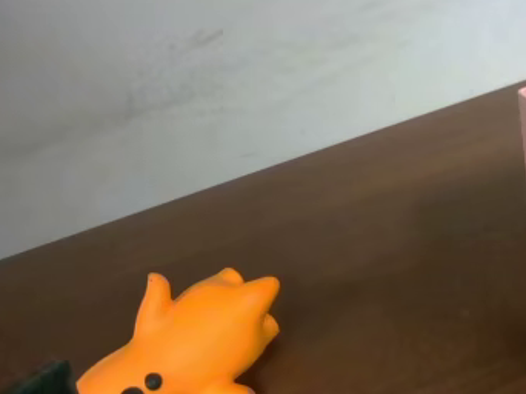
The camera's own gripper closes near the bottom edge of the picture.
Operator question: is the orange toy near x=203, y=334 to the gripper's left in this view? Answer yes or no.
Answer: yes
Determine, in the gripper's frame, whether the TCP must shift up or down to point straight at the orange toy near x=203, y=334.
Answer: down
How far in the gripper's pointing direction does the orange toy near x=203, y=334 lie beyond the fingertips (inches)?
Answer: 6.8
